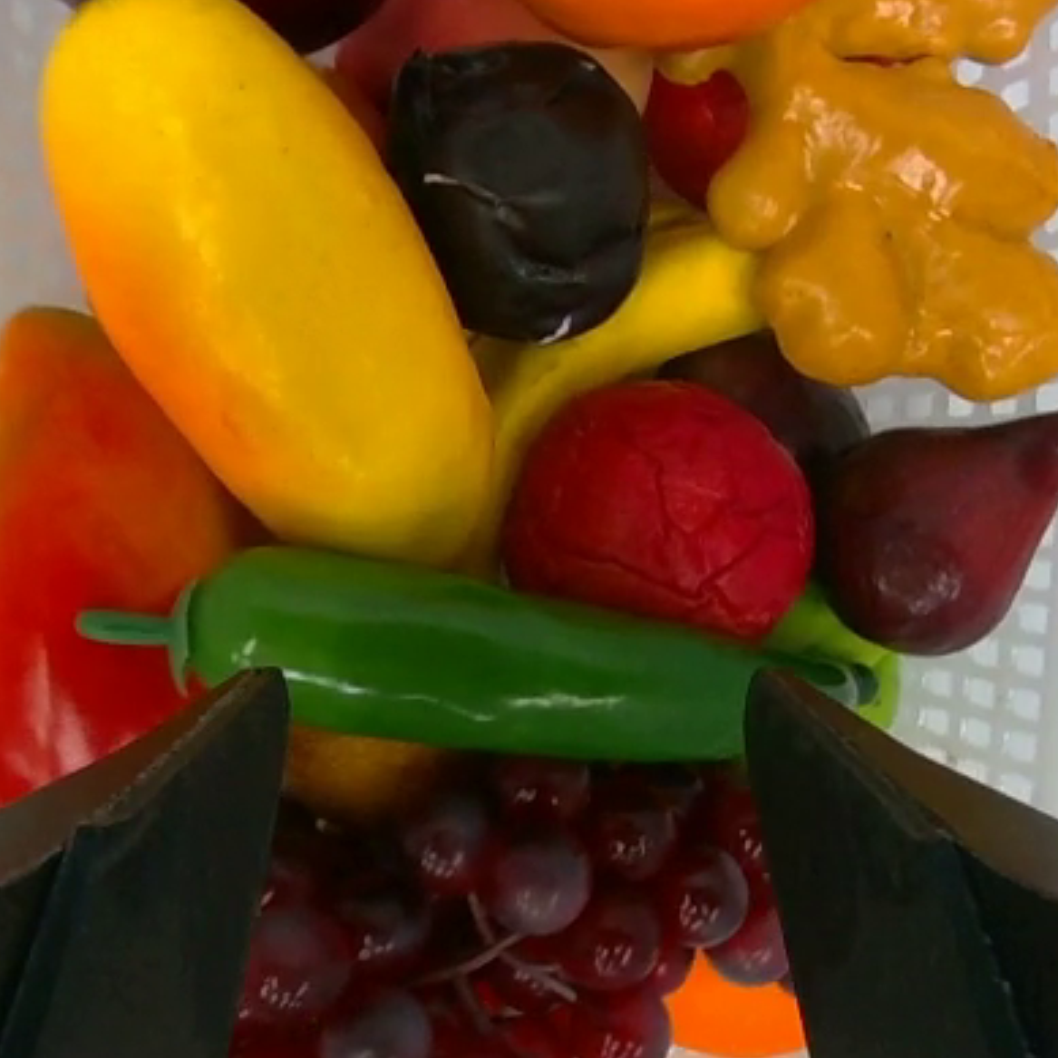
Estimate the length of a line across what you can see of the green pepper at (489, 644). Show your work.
Physical span ≈ 3.0 cm
Opposite edges: (481, 749), (494, 583)
Span in pixels = √((494 - 481)² + (749 - 583)²) = 167 px
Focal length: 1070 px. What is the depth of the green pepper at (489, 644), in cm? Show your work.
Depth = focal length · physical span / span in pixels = 1070 · 3.0 / 167 = 19.2 cm
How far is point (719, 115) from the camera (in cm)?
23.3
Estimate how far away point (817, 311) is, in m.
0.226
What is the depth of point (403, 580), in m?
0.192
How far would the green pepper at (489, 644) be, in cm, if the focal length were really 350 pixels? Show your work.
Depth = focal length · physical span / span in pixels = 350 · 3.0 / 167 = 6.3 cm
